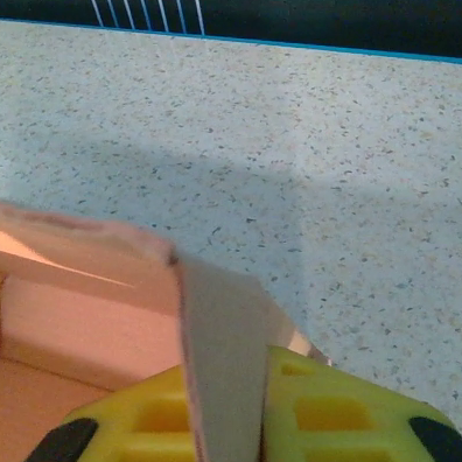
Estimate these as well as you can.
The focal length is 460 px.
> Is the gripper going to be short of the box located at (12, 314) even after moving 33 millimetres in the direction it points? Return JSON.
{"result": true}
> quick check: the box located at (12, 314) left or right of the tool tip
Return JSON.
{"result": "left"}
